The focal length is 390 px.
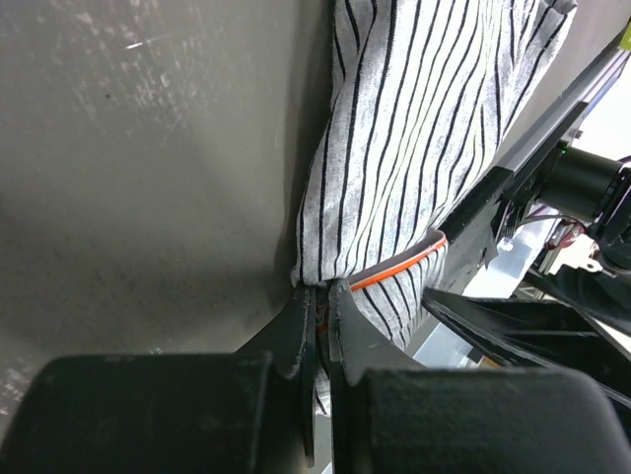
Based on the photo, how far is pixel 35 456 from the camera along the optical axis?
2.9 cm

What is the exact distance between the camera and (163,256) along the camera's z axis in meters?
0.09

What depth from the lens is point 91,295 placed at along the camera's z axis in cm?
8.0

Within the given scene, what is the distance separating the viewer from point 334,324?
0.320 feet

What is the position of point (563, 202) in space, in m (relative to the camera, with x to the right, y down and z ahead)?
(0.236, -0.034, 0.371)

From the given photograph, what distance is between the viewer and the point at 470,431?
0.03 metres

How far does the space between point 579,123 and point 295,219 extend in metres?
0.43

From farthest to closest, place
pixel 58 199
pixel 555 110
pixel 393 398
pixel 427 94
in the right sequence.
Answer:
pixel 555 110 > pixel 427 94 > pixel 58 199 > pixel 393 398

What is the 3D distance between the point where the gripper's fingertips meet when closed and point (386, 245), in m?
0.03

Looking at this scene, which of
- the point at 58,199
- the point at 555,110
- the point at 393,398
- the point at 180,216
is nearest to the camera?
the point at 393,398

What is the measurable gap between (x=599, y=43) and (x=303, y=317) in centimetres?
42.0

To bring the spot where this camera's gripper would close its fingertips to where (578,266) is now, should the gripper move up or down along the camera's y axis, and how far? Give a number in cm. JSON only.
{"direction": "down", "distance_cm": 7.1}

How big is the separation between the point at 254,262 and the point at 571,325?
0.510 ft

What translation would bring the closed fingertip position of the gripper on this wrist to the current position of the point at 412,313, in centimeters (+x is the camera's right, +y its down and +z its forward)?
(4.1, 1.6, 2.8)

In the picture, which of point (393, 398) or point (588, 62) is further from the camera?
point (588, 62)

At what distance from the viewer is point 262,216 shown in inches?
4.31

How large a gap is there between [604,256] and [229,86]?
399 mm

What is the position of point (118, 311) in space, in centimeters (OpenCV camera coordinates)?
(-4.6, 1.7, 8.7)

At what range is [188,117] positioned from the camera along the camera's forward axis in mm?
77

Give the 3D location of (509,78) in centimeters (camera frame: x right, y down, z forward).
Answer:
(7.1, -6.0, 14.3)

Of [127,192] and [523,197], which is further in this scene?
[523,197]

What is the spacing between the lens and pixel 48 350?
0.258 feet

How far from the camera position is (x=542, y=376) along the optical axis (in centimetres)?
3.3

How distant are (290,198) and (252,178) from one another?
0.02 metres

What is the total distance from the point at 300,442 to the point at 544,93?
1.059 ft

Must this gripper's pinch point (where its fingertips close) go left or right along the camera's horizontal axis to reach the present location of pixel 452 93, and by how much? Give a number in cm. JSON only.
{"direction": "right", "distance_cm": 4.4}

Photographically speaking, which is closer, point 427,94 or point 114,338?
point 114,338
